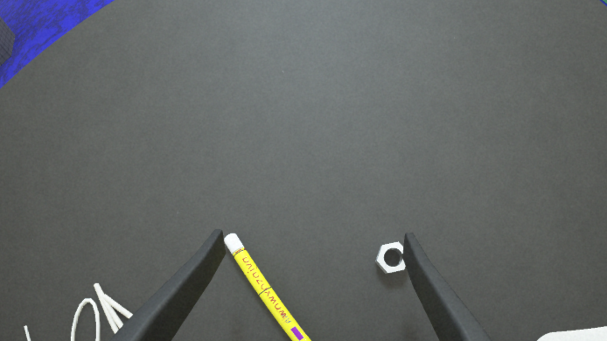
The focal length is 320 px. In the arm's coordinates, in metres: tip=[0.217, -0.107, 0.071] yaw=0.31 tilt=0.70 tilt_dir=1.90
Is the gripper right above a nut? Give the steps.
Nut: pixel (380, 258)
Spot straight below the gripper: (316, 255)
Error right in the picture ≈ 0.042 m
Error up in the picture ≈ -0.003 m
Picture right, in the arm's axes = (cos(yaw), sin(yaw)) = (cos(0.31), sin(0.31)) = (0.952, 0.305)
Picture up, in the arm's axes = (-sin(yaw), cos(yaw)) = (-0.305, 0.952)
Move = error right * picture right + error up * picture up = 0.042 * (0.952, 0.305) + (-0.003) * (-0.305, 0.952) = (0.041, 0.010) m
New position = tip + move = (0.217, -0.107) + (0.041, 0.010) = (0.258, -0.097) m
Length of the move = sqrt(0.041^2 + 0.010^2) = 0.042 m
Lined up (within 0.02 m)? 0.042 >= 0.02, so no
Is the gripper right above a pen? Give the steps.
Pen: pixel (265, 289)
Spot straight below the gripper: (316, 255)
Error right in the picture ≈ -0.032 m
Error up in the picture ≈ -0.025 m
Picture right, in the arm's axes = (cos(yaw), sin(yaw)) = (cos(0.31), sin(0.31)) = (0.952, 0.305)
Picture up, in the arm's axes = (-sin(yaw), cos(yaw)) = (-0.305, 0.952)
Move = error right * picture right + error up * picture up = -0.032 * (0.952, 0.305) + (-0.025) * (-0.305, 0.952) = (-0.023, -0.034) m
New position = tip + move = (0.217, -0.107) + (-0.023, -0.034) = (0.194, -0.141) m
Length of the move = sqrt((-0.023)^2 + (-0.034)^2) = 0.041 m
Lined up (within 0.02 m)? 0.041 >= 0.02, so no
